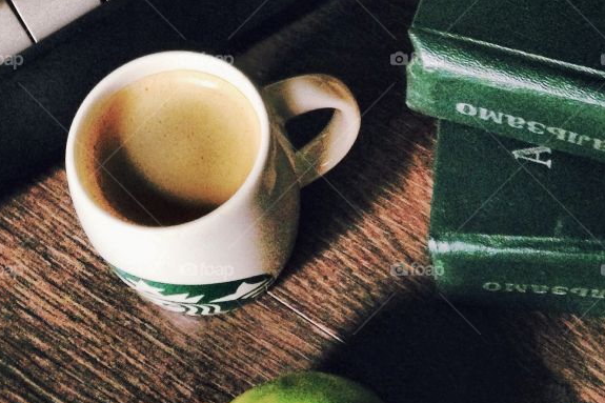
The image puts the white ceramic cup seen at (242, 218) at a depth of 547 millimeters.
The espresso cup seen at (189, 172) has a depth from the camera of 582 millimeters.
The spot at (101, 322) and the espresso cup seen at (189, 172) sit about 66 millimeters from each other.
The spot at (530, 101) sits 555 millimeters from the camera.
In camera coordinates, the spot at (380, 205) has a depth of 624 millimeters.
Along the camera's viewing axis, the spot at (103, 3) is 580 millimeters out.
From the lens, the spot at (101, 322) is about 606 millimeters away.
